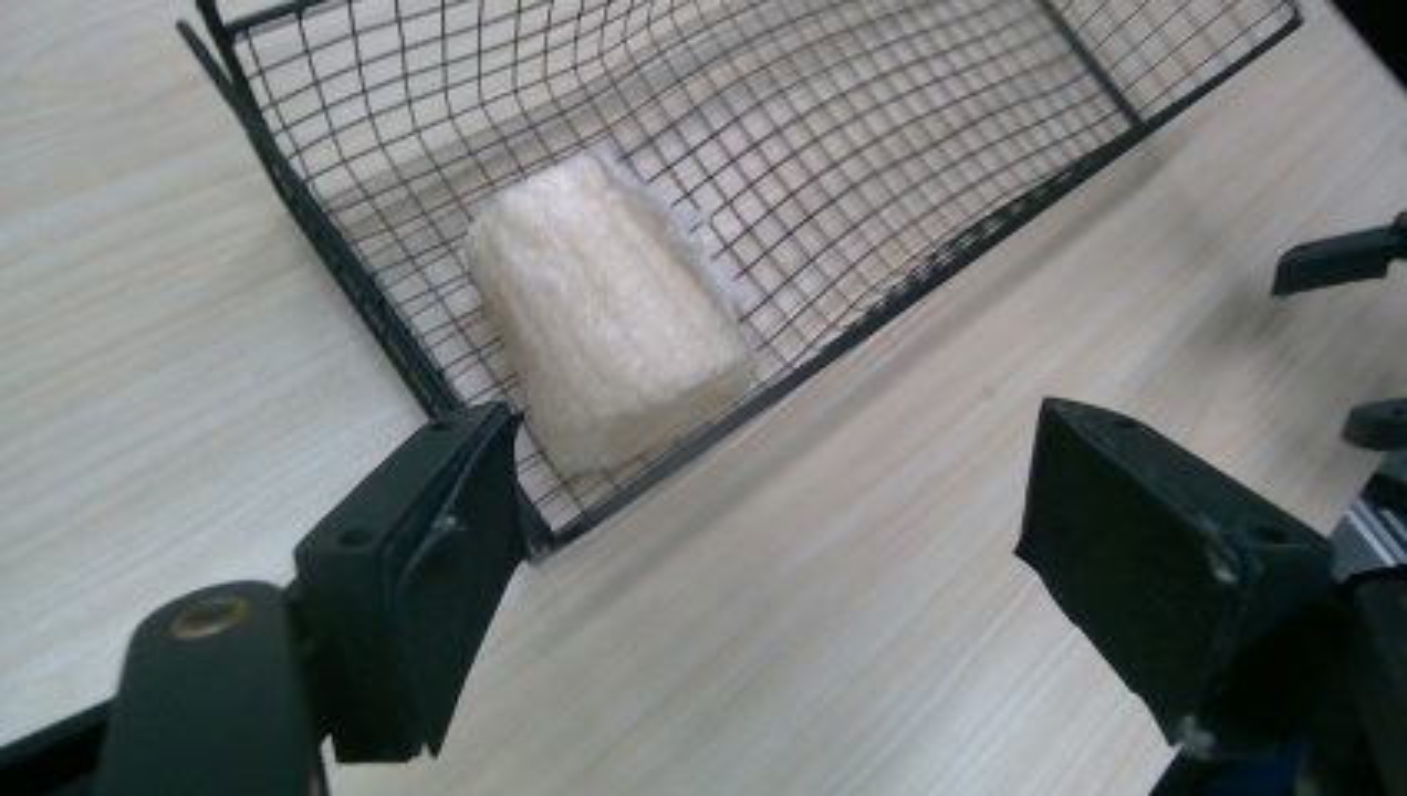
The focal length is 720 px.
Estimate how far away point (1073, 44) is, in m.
0.365
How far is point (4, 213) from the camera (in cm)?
21.0
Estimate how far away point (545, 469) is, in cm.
23.5
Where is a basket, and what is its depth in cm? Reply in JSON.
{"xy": [867, 131], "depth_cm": 31.3}
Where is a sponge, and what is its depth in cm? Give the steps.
Location: (592, 276)
Opposite edges: (543, 175), (665, 443)
Apparent size = √((665 − 543)² + (443 − 175)²) = 294 px
True size ≈ 8.0 cm
Depth = focal length × true size ÷ apparent size = 720 × 8.0 ÷ 294 = 19.6 cm
